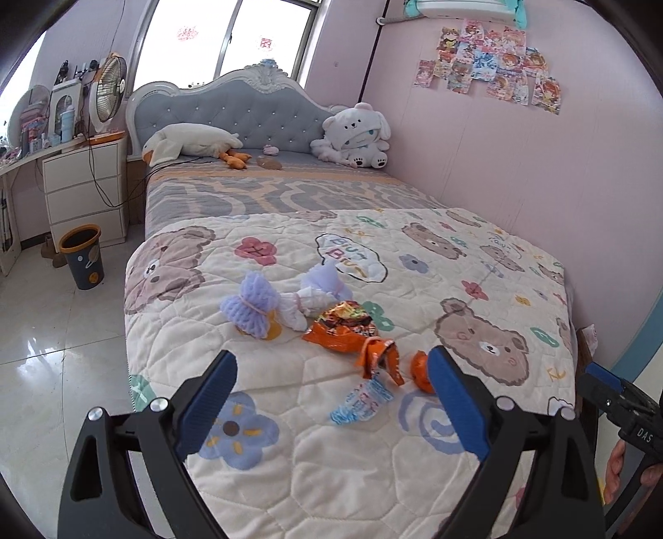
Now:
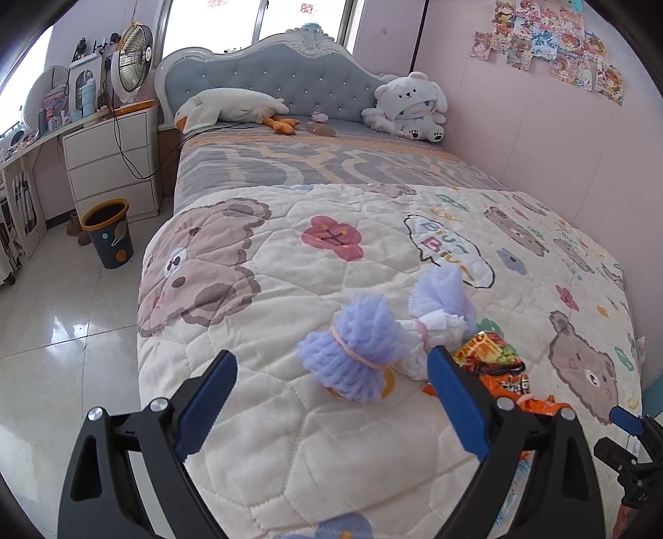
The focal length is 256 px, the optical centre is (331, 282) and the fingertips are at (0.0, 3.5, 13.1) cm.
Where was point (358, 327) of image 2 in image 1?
[246, 287]
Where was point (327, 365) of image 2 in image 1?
[232, 309]
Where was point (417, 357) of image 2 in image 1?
[293, 314]
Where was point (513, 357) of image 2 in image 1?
[363, 314]
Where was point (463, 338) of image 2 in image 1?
[329, 304]
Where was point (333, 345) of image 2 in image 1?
[236, 298]
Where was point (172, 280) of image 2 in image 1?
[150, 278]
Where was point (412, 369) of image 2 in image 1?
[290, 321]
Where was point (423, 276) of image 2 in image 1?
[308, 270]
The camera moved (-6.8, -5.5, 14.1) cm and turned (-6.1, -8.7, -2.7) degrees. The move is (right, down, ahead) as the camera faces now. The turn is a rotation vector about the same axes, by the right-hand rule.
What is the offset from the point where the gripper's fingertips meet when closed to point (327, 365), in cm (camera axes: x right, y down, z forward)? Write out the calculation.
In image 1: (232, 309)
Lens distortion: small
Without the rotation = (232, 309) rotated by (6.1, 8.7, 2.7) degrees = (274, 277)
Disparity in y = 277 - 365 = -88 px
Pixels from centre = 277 - 282 = -5 px
Depth = (focal length · move down - pixels from centre · move ahead) / disparity = (256 · (-5.5) - (-5) · 14.1) / (-88) = (-1408 - (-70.5)) / (-88) = -1337.5 / (-88) = 15.2 cm
Right of the camera ≈ -0.3 cm
Down from the camera ≈ 5.1 cm
Offset = (right, down, depth) - fingertips = (-0.3, 5.1, 15.2) - (0.0, 3.5, 13.1) = (-0.3, 1.6, 2.1) cm
Would closing now pinch that exact spot? no
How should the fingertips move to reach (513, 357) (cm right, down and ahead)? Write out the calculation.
In image 1: (363, 314)
Lens distortion: too large to triangulate
Depth by eye ≈ 16.9 cm
Right of the camera ≈ 15.4 cm
Down from the camera ≈ 6.4 cm
Offset = (right, down, depth) - fingertips = (15.4, 6.4, 16.9) - (0.0, 3.5, 13.1) = (15.4, 2.9, 3.8) cm
Would closing now pinch that exact spot? no
